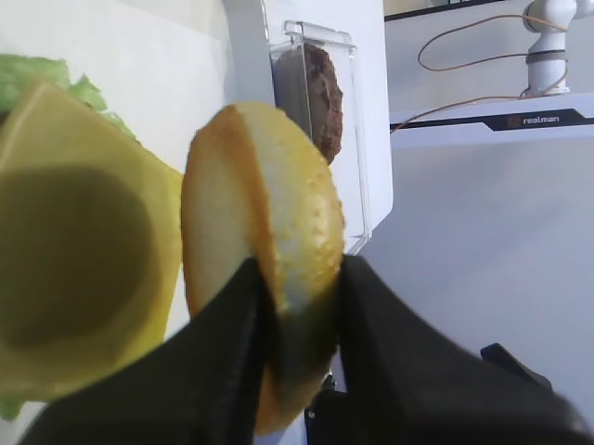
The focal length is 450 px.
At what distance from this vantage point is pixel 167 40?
0.254m

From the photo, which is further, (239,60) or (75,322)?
(239,60)

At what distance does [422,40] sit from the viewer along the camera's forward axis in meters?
1.460

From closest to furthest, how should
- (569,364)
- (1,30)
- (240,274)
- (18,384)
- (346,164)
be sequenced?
(240,274) < (18,384) < (1,30) < (346,164) < (569,364)

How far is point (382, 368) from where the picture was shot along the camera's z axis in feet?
0.219

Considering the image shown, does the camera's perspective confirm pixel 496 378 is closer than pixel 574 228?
Yes

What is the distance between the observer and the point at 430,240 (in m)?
1.735

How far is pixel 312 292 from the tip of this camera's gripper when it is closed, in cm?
2.0

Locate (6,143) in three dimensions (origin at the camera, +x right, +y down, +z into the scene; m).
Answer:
(-0.080, -0.016, 0.127)

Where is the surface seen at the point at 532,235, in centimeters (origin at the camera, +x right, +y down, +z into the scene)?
(81.2, 12.0, 159.0)

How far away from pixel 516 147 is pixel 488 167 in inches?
4.23

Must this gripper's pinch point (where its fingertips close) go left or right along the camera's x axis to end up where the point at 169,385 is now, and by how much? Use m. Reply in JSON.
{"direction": "left", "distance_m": 0.018}

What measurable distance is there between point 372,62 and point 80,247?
0.551 m

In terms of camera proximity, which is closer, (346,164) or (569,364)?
(346,164)

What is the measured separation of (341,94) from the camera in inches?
13.02

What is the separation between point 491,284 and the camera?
1.681 m

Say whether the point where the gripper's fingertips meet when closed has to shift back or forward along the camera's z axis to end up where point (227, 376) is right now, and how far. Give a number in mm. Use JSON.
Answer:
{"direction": "back", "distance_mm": 56}

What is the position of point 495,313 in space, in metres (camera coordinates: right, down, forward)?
(0.732, 0.418, 1.701)

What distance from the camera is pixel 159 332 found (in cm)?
17.8

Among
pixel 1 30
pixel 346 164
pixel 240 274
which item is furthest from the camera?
pixel 346 164

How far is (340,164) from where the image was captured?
0.399 meters

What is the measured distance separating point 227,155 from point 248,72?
20.5cm

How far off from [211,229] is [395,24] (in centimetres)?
151.0

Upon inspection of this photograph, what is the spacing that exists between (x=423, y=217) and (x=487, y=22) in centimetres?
69.9

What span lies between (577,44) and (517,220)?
61.2 cm

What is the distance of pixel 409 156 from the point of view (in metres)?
1.701

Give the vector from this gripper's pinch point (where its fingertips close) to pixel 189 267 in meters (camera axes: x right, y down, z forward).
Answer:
(-0.039, -0.004, 0.040)
